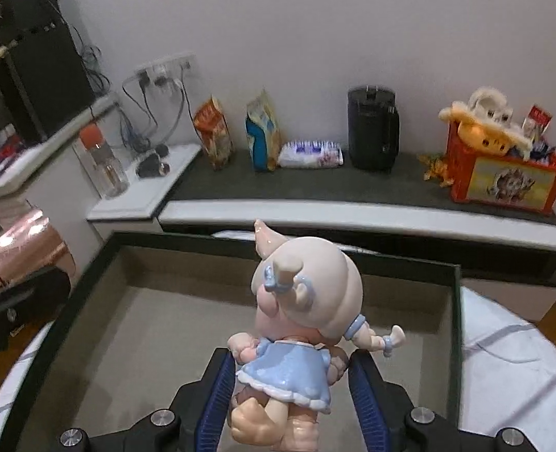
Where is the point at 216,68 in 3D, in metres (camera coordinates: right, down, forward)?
(-0.197, -0.510, 0.920)

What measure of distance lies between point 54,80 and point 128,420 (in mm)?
1081

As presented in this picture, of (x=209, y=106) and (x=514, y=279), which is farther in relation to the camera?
(x=209, y=106)

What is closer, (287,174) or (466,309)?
(466,309)

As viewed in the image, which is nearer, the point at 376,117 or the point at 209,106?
the point at 376,117

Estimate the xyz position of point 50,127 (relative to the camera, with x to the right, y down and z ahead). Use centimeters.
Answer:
(-72.9, -35.2, 80.8)

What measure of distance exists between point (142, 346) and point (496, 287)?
853 millimetres

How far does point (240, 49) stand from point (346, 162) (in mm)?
482

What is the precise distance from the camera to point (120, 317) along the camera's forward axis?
0.836 ft

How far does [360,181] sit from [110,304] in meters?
0.749

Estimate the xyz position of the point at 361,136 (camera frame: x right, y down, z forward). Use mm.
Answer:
(225, -250, 829)

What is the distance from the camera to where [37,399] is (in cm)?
16.7

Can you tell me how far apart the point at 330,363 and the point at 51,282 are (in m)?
0.127

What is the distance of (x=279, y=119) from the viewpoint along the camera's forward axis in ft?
3.281

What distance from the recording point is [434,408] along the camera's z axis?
0.146 m

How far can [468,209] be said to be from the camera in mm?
724

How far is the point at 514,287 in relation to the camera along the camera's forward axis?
2.254ft

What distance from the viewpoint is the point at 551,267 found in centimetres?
64.3

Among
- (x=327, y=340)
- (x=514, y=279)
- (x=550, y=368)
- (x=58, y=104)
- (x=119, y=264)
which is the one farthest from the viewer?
(x=58, y=104)

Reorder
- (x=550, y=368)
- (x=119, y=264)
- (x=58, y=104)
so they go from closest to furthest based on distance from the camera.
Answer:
(x=550, y=368)
(x=119, y=264)
(x=58, y=104)

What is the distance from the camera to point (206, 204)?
901 millimetres

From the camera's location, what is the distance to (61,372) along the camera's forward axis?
0.194m

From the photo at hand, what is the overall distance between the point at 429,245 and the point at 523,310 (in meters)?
0.435
